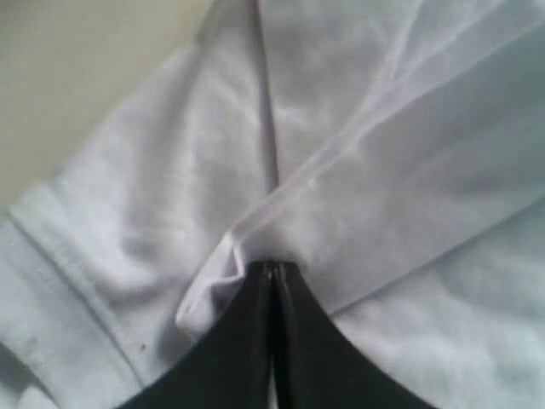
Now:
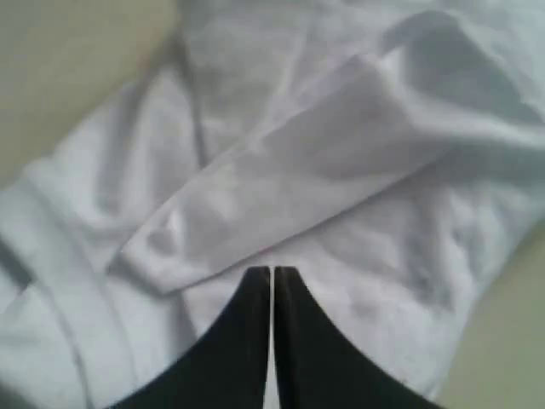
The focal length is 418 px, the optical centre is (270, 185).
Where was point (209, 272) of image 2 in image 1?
hidden
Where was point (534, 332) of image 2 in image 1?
out of view
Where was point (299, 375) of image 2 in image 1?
on the gripper
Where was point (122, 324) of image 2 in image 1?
out of view
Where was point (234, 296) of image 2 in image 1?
on the gripper
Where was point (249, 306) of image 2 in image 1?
on the gripper
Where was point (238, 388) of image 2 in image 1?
on the gripper
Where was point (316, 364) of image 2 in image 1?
on the gripper
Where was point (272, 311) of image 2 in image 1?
on the gripper
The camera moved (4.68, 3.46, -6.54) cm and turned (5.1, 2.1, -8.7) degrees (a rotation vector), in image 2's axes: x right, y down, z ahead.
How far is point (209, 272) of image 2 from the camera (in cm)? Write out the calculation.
In image 1: hidden, so can't triangulate
Estimated depth ≈ 18.4 cm
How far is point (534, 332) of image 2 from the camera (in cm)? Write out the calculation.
In image 1: out of view, so can't triangulate
Estimated depth ≈ 22.6 cm
